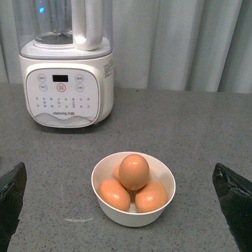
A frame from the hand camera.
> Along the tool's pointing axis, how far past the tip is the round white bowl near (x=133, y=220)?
approximately 111mm
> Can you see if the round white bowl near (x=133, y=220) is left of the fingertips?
no
